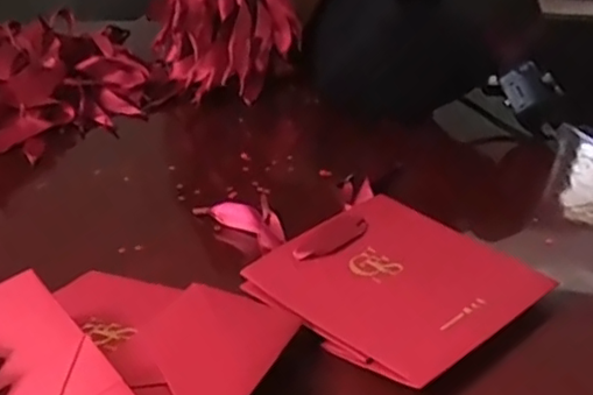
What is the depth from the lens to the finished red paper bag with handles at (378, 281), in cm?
41.6
